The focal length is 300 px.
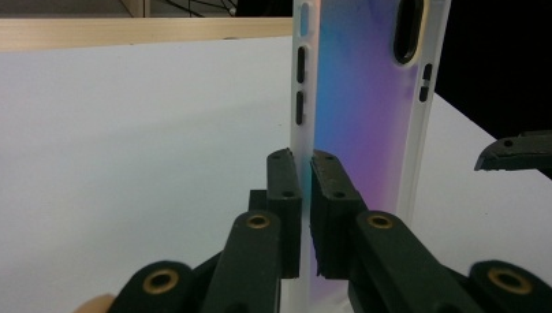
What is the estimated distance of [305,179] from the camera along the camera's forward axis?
11.7 cm

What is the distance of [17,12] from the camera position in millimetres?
1354

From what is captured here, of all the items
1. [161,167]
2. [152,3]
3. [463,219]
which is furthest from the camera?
[152,3]

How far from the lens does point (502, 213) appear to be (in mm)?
323

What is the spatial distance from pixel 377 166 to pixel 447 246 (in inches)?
5.68

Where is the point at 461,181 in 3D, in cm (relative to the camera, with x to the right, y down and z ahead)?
(21.4, 2.8, 34.0)

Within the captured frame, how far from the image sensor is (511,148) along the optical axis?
13.2 cm

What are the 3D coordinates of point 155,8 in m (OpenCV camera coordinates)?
(-0.684, -0.836, 1.661)

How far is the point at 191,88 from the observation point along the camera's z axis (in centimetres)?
30.4

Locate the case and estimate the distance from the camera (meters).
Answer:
(369, 93), 0.166 meters

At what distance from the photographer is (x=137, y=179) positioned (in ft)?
0.708

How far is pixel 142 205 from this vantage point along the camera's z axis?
20.4 centimetres

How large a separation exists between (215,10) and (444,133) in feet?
5.825

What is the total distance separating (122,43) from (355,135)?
1.042 ft

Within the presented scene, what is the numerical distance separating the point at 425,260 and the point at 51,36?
41.3 cm

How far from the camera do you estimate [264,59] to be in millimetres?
385

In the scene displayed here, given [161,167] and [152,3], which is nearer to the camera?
[161,167]

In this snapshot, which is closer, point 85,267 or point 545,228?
point 85,267
